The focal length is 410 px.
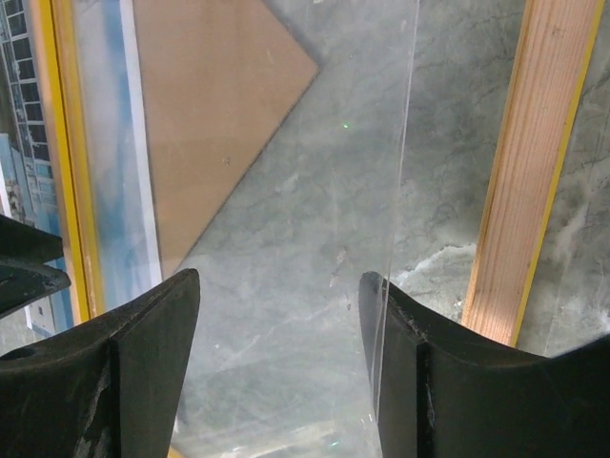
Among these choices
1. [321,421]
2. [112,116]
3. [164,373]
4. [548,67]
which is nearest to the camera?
[164,373]

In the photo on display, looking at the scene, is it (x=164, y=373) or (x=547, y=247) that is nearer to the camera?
(x=164, y=373)

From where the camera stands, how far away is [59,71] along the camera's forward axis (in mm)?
301

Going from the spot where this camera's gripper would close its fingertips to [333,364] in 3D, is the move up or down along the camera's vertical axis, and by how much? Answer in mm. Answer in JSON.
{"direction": "down", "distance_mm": 55}

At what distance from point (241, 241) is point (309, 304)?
0.183 feet

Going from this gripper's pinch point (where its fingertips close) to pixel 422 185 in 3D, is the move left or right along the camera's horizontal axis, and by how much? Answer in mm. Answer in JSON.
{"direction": "right", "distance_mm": 58}

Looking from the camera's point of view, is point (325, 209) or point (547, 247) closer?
point (547, 247)

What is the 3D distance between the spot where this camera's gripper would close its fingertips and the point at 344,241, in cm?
6.0

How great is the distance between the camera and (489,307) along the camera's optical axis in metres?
0.160

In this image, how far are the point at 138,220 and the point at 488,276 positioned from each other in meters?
0.238

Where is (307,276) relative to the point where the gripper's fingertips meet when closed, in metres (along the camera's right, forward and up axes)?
(0.010, 0.070, -0.007)

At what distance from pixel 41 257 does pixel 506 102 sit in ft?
1.192

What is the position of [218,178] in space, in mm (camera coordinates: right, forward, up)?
(-50, 240, 29)

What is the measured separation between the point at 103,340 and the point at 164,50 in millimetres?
209

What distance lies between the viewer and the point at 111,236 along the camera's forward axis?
1.075 feet

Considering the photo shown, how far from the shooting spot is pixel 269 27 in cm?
19.5

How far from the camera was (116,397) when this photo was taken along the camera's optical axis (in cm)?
7.9

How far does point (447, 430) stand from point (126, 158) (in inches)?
11.12

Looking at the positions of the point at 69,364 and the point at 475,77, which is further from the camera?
the point at 475,77

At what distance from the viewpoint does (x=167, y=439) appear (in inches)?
4.35

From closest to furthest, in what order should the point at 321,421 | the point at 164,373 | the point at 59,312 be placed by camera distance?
the point at 164,373
the point at 321,421
the point at 59,312

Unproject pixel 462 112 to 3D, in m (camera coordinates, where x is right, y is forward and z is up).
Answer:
(0.059, 0.156, 0.044)

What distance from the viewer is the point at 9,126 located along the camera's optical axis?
1.349 ft

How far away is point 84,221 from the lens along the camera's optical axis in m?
0.331

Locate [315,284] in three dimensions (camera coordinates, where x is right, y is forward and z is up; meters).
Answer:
(0.006, 0.218, -0.029)

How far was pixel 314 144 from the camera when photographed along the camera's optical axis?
19.8 centimetres

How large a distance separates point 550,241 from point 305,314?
125mm
